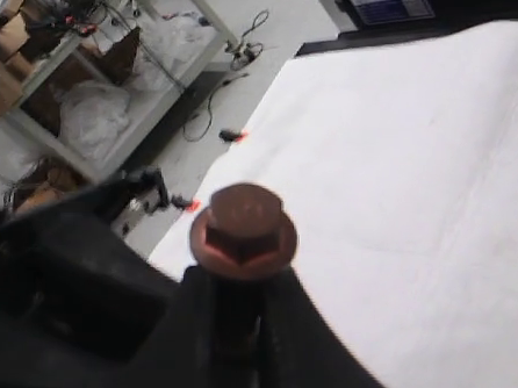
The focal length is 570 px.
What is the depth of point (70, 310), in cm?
16.4
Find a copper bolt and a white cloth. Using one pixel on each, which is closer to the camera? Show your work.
Copper bolt: pixel (243, 235), depth: about 10.5 cm
White cloth: pixel (433, 165), depth: about 57.1 cm
Depths: 10.5 < 57.1
Closer to the camera: copper bolt
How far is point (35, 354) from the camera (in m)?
0.146
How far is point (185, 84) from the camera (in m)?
2.731
